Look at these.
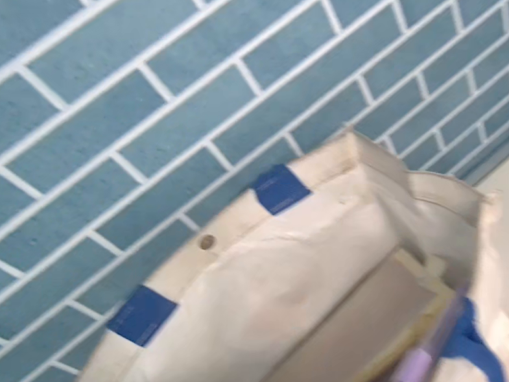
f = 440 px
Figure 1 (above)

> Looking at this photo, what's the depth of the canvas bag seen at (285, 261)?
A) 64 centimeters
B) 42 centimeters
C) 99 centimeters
B)
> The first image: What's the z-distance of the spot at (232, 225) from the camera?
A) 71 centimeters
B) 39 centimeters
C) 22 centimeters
B)
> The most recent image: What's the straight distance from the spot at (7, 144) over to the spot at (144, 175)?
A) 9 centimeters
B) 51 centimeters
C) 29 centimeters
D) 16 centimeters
A)
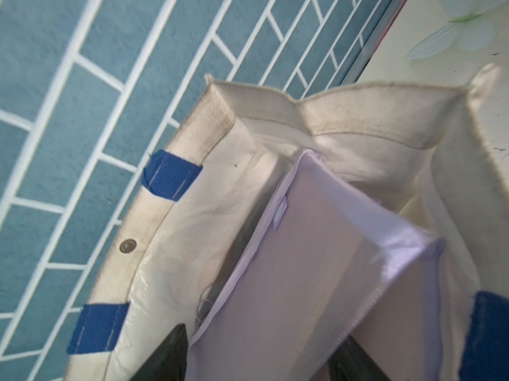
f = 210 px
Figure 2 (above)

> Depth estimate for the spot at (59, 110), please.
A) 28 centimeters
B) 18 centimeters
B)
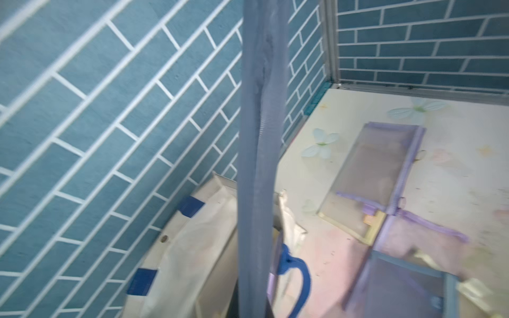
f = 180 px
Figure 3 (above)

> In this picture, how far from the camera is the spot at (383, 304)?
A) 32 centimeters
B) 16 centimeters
A)
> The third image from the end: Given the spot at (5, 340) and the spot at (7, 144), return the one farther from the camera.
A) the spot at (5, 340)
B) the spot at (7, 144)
A)
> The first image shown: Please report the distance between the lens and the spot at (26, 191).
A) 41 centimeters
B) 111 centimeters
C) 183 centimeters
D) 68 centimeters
A)
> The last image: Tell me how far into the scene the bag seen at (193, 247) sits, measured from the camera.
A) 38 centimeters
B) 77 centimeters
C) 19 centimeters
A)
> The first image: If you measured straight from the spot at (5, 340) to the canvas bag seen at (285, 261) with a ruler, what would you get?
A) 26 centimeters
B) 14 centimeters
A)
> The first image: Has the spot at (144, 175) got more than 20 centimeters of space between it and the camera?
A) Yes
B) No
A)
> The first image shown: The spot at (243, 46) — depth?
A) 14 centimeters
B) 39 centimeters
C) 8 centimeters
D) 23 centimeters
B)
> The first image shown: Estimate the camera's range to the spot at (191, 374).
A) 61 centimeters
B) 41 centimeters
B)
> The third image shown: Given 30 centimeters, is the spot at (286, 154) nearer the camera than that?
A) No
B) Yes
A)
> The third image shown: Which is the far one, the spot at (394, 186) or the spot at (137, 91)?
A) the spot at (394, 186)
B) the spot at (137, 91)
A)
